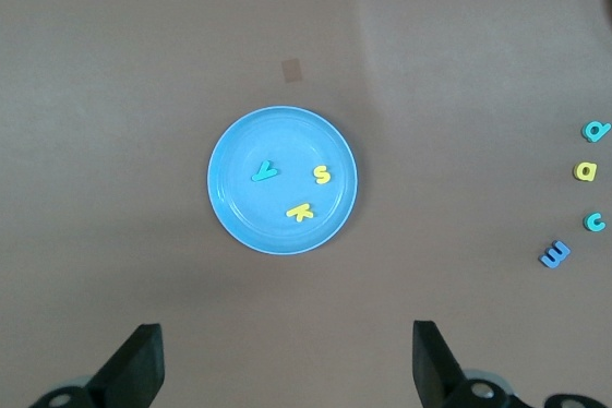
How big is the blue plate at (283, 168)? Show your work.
Real size ≈ 20.0 cm
Edge pixels: (229, 233), (334, 128)
Size in pixels = √((334 − 229)² + (233 − 128)²) = 148 px
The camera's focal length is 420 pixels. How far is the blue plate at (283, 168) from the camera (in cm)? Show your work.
Depth = focal length × real size ÷ size in pixels = 420 × 20.0 ÷ 148 = 56.8 cm
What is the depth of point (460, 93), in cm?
56.5
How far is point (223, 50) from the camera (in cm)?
56.6
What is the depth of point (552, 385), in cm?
60.0
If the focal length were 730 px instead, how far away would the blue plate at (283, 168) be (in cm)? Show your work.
Depth = focal length × real size ÷ size in pixels = 730 × 20.0 ÷ 148 = 98.6 cm
